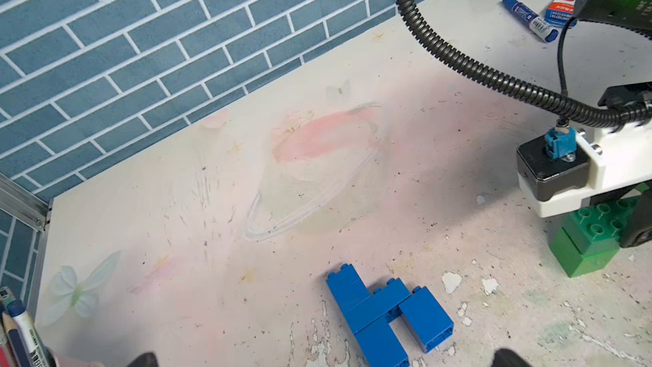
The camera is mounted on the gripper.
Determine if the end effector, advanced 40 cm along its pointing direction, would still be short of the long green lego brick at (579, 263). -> Nope.
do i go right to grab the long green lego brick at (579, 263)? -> Yep.
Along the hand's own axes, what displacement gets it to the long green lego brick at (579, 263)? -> Right 22.0 cm / down 11.3 cm / forward 15.9 cm.
